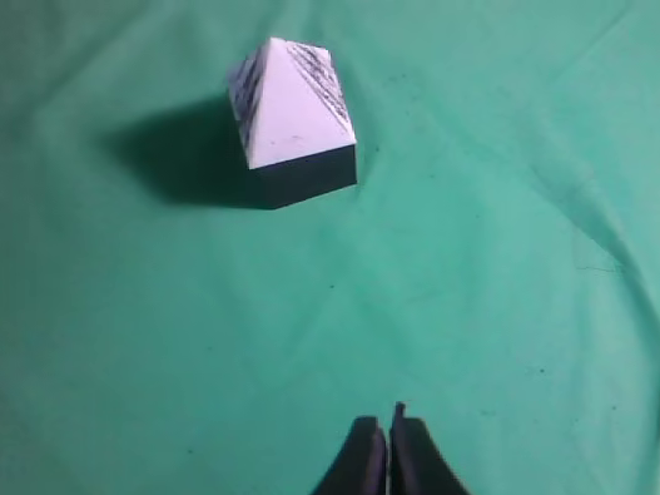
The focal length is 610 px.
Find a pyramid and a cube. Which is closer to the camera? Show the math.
Pyramid: at (288, 112), depth: about 31.4 cm
Cube: at (304, 176), depth: about 35.5 cm
Depths: 31.4 < 35.5
Closer to the camera: pyramid
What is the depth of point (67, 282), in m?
0.37
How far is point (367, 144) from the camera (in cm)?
41.1
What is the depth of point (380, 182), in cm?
40.3
